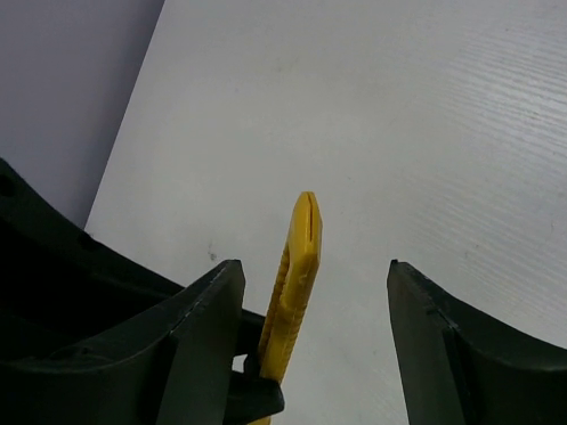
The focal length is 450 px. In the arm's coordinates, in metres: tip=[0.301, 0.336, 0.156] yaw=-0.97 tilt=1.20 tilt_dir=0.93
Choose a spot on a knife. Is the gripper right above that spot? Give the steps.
Knife: pixel (294, 267)
Going straight down, the gripper lands at: (313, 270)
Offset right in the image: about 0.011 m (measured in the arm's xy plane; from this camera angle, the point appears left of the landing spot)
Offset up in the image: about 0.000 m
Image right, in the arm's axes = (cos(yaw), sin(yaw)) = (cos(-0.97), sin(-0.97)) = (0.565, -0.825)
Image up, in the arm's axes = (-sin(yaw), cos(yaw)) = (0.825, 0.565)
Move = offset right * image right + offset up * image up = 0.011 * (0.565, -0.825) + 0.000 * (0.825, 0.565) = (0.006, -0.009) m
Target = tip + move = (0.301, 0.336) + (0.006, -0.009) = (0.307, 0.327) m
Distance to move = sqrt(0.006^2 + (-0.009)^2) = 0.011 m
Lined up (within 0.02 m)? 0.011 < 0.02, so yes
